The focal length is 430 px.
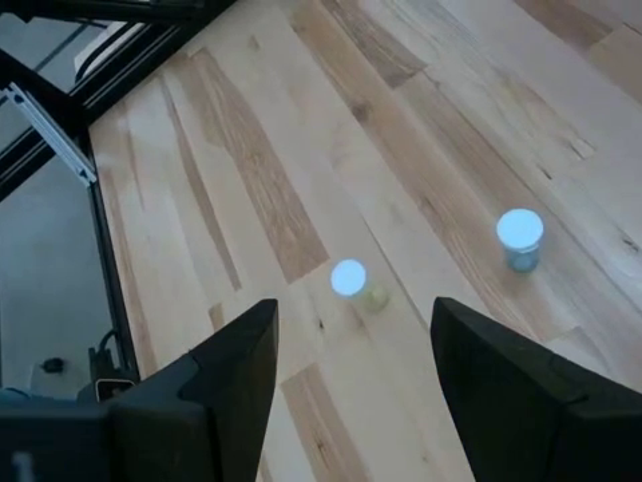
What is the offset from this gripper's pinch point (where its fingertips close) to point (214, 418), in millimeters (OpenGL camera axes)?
(-24, -5, 50)

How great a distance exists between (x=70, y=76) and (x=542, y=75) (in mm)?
684

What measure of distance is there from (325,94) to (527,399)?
0.43 metres

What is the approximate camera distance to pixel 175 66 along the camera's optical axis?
23.69 inches

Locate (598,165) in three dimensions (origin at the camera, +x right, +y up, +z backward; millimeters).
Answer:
(206, 56, -322)

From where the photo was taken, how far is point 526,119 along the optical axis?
358 mm

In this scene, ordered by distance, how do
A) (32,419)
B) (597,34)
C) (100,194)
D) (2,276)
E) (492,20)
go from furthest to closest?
(2,276)
(100,194)
(492,20)
(597,34)
(32,419)

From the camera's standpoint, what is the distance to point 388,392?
33.2 centimetres

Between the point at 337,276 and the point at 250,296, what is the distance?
0.13m

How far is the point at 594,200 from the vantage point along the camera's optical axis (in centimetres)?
31.5

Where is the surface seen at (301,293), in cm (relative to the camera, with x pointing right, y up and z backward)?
(-1.8, -4.8, -39.2)

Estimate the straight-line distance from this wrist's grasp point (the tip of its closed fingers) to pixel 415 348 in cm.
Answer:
24.2

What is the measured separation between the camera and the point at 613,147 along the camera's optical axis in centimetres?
32.2

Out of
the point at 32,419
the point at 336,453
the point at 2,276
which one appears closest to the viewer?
the point at 32,419

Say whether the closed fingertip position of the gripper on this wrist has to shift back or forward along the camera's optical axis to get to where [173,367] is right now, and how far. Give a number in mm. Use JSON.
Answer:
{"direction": "back", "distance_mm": 40}

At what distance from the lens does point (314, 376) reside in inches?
14.20

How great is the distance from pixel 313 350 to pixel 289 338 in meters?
0.03

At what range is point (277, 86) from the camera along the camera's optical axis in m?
0.50

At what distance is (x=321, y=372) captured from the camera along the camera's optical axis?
0.36 metres

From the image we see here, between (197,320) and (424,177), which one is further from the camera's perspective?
(197,320)

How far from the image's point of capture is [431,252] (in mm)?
354

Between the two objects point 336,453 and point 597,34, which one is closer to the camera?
point 336,453

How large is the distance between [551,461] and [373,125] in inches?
15.27

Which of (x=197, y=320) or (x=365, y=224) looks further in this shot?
(x=197, y=320)

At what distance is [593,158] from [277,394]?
1.022ft

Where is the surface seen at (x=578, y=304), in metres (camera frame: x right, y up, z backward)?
(0.177, -0.044, -0.298)

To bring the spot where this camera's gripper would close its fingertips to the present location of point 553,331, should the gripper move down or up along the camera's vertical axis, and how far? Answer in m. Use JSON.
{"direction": "down", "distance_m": 0.043}
